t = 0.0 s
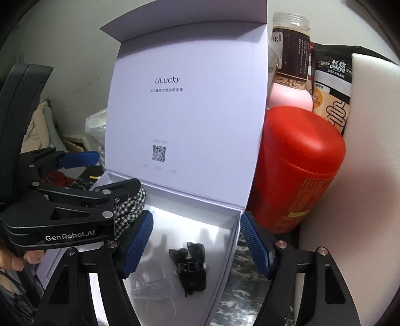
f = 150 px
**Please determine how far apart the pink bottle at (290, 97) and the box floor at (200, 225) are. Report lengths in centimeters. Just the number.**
21.9

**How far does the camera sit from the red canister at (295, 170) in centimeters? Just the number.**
11.4

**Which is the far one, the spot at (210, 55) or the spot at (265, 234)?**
spot at (210, 55)

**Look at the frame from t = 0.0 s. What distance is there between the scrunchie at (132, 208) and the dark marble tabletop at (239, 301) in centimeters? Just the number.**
18.1

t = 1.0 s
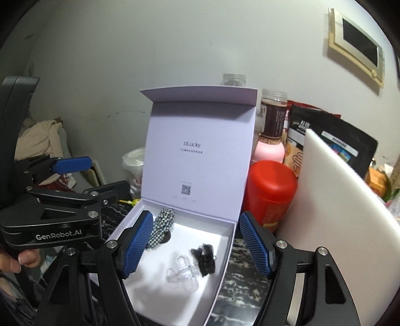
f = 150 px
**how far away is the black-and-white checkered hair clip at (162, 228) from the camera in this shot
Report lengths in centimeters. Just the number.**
28.8

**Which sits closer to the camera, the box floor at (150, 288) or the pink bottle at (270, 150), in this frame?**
box floor

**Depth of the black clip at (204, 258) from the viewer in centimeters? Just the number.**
25.0

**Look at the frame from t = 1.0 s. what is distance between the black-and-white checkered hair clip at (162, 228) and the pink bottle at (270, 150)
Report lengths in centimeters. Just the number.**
27.7

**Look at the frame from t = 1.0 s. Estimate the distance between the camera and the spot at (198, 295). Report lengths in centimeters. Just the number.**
20.9

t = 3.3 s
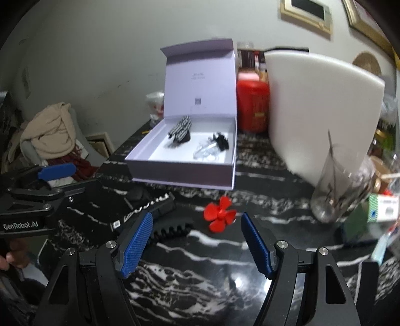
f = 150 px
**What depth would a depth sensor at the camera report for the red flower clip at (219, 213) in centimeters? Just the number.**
21.8

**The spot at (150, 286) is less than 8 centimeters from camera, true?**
nope

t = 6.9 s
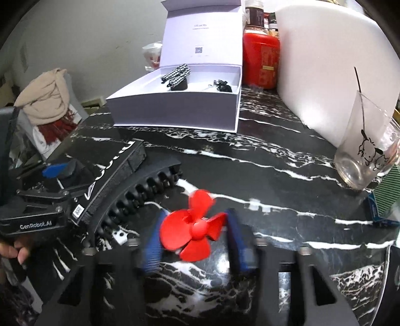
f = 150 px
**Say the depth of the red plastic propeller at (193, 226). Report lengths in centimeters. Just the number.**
10.0

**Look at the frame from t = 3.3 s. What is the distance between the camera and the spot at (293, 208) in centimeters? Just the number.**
22.7

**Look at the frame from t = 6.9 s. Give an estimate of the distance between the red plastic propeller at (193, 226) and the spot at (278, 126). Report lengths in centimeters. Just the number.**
21.0

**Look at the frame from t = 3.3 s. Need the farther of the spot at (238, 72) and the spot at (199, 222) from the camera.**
spot at (238, 72)

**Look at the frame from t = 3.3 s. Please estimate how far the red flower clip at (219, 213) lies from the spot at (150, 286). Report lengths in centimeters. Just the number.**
14.7

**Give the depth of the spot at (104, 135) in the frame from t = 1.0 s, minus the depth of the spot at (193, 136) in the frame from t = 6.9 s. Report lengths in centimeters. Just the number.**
43.6

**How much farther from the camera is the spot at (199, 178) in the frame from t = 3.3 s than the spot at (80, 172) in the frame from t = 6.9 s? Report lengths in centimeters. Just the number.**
14.7

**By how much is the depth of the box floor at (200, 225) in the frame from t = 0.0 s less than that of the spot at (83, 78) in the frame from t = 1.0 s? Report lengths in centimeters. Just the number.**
29.1

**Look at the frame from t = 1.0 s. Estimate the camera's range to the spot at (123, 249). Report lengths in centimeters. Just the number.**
7.0

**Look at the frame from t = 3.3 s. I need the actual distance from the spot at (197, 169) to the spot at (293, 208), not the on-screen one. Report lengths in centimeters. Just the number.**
18.8

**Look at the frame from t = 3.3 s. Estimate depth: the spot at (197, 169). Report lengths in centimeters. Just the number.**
27.1

